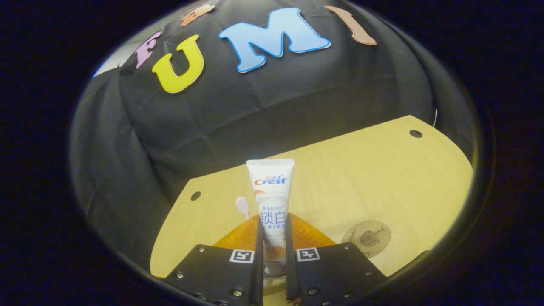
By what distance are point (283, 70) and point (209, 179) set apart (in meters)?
0.60

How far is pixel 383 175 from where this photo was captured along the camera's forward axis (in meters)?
0.25

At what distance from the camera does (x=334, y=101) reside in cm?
43.8

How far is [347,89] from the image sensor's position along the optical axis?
404mm

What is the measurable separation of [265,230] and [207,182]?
534 mm

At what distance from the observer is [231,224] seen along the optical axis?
30.5 centimetres

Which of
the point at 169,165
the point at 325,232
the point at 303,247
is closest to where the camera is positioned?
the point at 303,247

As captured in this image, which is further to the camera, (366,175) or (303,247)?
(366,175)

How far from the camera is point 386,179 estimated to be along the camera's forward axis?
0.24 m

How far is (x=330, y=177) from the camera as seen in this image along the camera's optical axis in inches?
12.98

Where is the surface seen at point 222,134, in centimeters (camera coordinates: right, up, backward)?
(-20.9, 10.5, -53.0)

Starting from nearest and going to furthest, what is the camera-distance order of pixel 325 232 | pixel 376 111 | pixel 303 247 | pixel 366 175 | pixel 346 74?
pixel 303 247, pixel 325 232, pixel 366 175, pixel 346 74, pixel 376 111

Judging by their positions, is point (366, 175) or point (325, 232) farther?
point (366, 175)

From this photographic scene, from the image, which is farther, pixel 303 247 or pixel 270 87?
pixel 270 87

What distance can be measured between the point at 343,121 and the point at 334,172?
280 millimetres

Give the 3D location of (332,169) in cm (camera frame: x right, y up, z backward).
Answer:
(16.7, -4.1, -35.2)

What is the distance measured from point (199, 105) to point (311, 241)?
58.4cm

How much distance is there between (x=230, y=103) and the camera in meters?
0.46

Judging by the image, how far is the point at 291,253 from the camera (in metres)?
0.07

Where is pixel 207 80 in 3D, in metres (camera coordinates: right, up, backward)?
(-0.252, 0.329, -0.403)

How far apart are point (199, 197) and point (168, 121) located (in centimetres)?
41.6

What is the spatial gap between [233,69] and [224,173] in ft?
1.61

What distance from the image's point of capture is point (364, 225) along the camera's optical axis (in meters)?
0.18
